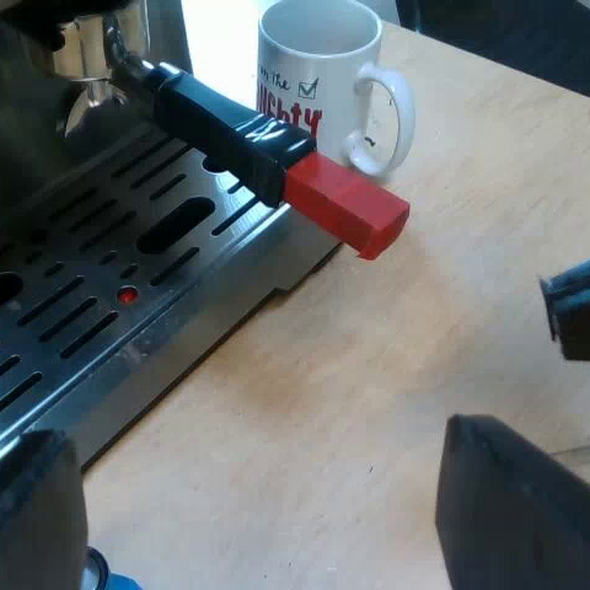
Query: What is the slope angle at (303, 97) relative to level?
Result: Roughly 89°.
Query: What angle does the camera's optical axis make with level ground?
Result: Roughly 47°.
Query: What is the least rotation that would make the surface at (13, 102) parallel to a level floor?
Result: Roughly 89°.
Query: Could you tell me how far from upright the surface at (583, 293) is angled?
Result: Roughly 44°.
